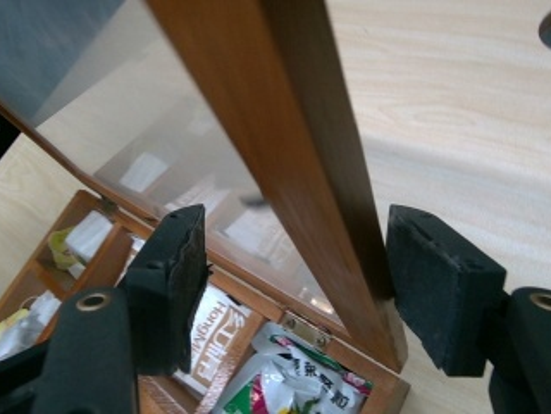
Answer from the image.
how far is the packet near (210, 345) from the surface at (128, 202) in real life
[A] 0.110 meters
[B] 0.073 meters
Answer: [A]
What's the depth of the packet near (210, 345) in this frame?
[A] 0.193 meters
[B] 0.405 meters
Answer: [A]
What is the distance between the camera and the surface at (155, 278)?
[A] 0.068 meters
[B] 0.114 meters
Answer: [A]
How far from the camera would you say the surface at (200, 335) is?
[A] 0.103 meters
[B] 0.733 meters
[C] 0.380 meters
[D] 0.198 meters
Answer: [D]
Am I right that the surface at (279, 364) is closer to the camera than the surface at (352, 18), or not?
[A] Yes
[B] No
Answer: [A]
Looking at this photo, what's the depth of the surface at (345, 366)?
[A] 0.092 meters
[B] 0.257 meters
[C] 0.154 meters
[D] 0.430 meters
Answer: [C]
